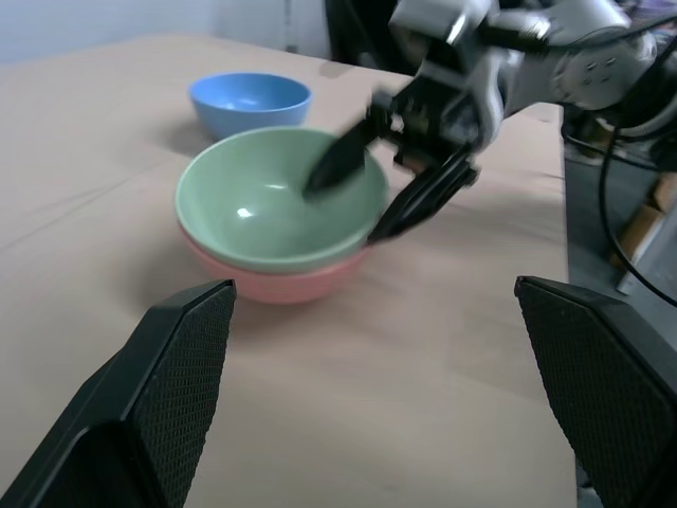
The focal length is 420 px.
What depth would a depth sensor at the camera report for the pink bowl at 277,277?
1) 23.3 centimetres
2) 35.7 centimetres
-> 1)
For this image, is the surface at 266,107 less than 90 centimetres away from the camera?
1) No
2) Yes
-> 2)
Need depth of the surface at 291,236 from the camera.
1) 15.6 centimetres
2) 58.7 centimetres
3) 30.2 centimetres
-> 3)
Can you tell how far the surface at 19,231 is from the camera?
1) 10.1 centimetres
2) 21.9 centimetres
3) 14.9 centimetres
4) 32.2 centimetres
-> 4)
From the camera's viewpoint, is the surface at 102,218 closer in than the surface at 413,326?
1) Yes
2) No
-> 2)
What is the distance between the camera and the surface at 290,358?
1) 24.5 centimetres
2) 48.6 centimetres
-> 1)
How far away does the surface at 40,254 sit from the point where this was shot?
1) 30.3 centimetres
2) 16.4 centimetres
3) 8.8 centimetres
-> 1)
